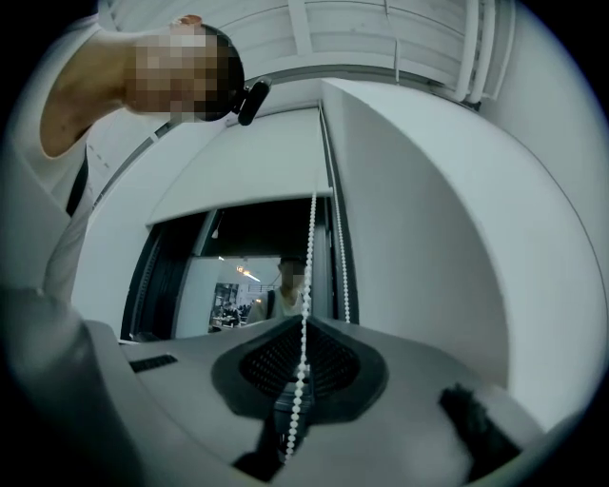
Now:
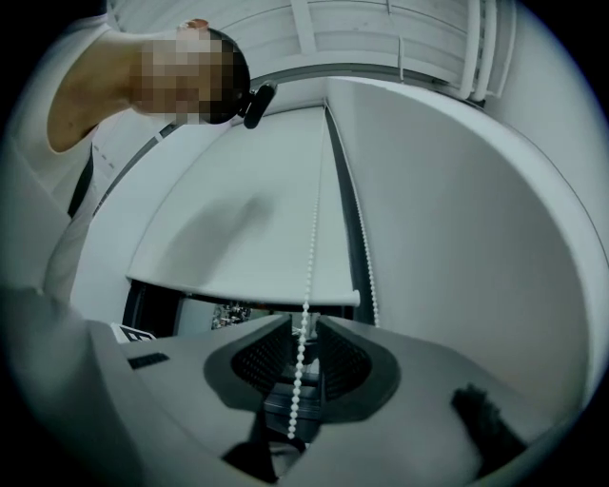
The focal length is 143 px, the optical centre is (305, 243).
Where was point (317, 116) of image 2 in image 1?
[311, 117]
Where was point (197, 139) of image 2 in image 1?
[195, 136]
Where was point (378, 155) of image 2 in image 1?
[361, 167]
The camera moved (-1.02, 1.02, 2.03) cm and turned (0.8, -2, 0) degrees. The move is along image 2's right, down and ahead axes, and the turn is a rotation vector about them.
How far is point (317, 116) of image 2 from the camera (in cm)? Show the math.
Match in image 1: (311, 117)
Lens distortion: too large to triangulate
Estimated depth ~ 65.1 cm
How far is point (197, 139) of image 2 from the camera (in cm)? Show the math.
Match in image 1: (195, 136)
Lens distortion: too large to triangulate
Estimated depth ~ 60.4 cm
